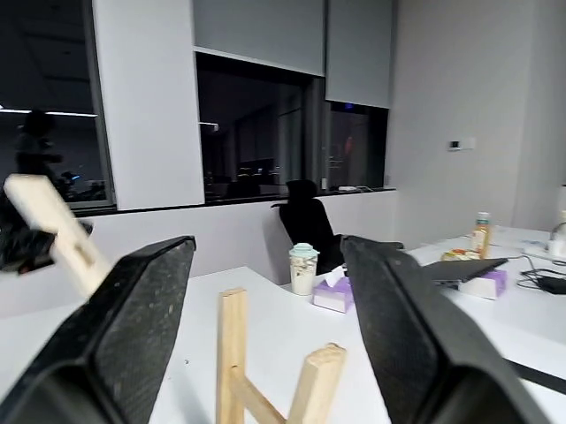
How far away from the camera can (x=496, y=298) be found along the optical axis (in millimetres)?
772

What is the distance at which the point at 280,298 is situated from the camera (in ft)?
2.72

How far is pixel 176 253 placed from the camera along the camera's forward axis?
8.6 cm

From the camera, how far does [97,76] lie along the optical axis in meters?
1.34

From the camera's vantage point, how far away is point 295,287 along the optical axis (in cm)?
85.0

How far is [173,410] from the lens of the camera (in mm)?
441

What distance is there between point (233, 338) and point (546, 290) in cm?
98.9

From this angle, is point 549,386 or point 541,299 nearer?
point 549,386

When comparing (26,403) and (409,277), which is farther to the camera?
(409,277)

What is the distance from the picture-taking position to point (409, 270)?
0.225 ft

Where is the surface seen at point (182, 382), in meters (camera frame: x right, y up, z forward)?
(-0.171, -0.288, 0.503)

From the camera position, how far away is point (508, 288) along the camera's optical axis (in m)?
0.83

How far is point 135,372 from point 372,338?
62 millimetres

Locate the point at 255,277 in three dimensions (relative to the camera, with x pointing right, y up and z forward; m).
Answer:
(-0.072, -0.187, 0.997)

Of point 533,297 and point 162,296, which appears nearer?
point 162,296

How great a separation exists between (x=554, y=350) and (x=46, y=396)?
824 millimetres

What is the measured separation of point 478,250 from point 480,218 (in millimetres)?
132

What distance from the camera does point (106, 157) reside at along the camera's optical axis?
4.695ft

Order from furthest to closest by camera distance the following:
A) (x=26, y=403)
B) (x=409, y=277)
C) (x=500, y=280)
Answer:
(x=500, y=280)
(x=409, y=277)
(x=26, y=403)

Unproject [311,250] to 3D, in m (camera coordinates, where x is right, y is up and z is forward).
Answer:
(0.115, -0.070, 0.829)

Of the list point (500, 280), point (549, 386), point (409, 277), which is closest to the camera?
point (409, 277)

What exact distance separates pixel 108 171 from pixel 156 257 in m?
1.64
